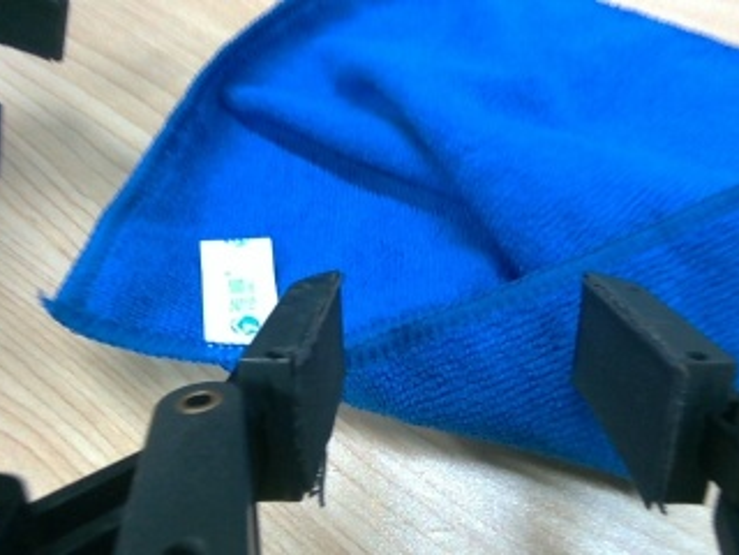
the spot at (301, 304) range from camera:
0.088 meters.
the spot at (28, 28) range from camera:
0.181 meters.
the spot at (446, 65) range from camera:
0.198 meters.
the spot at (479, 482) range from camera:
0.123 meters.
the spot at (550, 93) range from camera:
0.189 meters.
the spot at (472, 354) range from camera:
0.120 meters.
